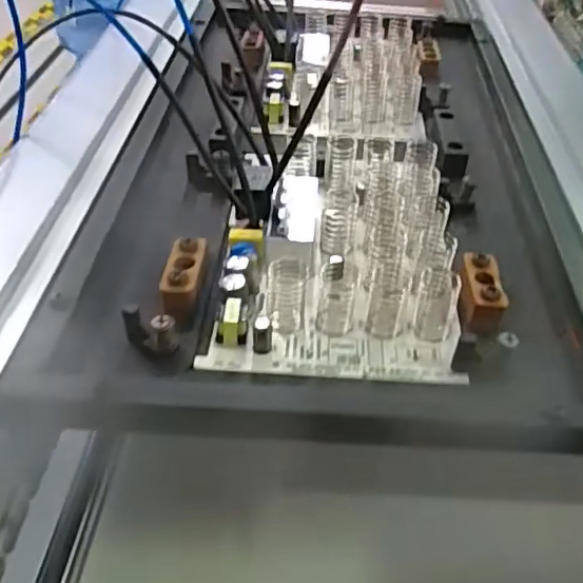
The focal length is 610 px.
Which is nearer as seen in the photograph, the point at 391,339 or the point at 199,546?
the point at 391,339

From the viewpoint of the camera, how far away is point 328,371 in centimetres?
20.1

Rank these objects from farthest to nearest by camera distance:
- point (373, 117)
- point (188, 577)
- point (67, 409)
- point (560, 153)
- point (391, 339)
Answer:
point (373, 117) > point (560, 153) > point (188, 577) > point (391, 339) > point (67, 409)

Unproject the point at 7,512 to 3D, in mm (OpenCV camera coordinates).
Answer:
(-91, 71, 201)

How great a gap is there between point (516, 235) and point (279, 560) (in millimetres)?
173

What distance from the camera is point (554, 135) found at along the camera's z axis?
12.45 inches

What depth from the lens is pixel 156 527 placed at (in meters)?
0.261

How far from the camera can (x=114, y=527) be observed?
0.257 meters

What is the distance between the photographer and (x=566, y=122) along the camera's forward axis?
327 mm

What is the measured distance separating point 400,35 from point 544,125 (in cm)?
13.6

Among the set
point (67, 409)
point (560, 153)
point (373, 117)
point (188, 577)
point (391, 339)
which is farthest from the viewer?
point (373, 117)

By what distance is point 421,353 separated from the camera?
0.208m

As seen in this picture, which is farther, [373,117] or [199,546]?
[373,117]

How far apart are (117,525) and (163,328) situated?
109 mm

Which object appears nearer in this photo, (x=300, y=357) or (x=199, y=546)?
(x=300, y=357)

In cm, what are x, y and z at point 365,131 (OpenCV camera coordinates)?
(4.0, -8.6, 32.6)

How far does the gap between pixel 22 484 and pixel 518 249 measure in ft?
0.677

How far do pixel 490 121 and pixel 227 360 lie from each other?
8.43 inches

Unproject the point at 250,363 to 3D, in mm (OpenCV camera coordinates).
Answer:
(-13, 24, 205)

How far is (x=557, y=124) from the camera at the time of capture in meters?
0.324

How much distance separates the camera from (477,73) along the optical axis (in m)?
0.378

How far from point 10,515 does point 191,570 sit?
0.282 feet

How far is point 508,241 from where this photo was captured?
254 millimetres
